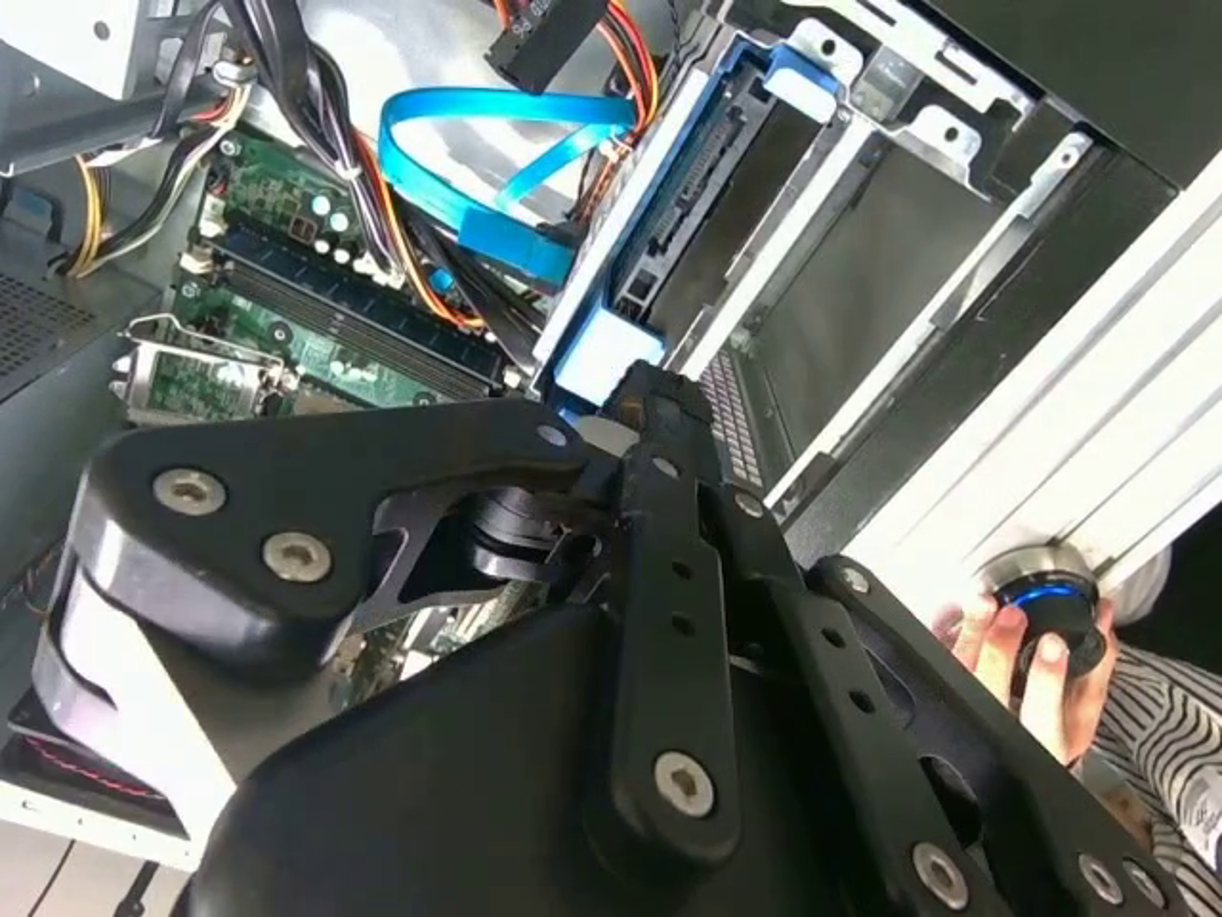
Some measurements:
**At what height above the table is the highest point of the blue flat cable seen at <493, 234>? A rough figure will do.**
19 centimetres

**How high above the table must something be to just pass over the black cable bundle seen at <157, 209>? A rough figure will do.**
2 centimetres

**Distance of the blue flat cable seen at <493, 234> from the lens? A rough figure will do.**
16 centimetres

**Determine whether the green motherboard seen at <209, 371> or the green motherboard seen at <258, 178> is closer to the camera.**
the green motherboard seen at <258, 178>

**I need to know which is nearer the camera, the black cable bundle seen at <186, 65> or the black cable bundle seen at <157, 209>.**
the black cable bundle seen at <186, 65>

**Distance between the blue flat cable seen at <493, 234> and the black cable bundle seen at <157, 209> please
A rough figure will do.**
25 centimetres

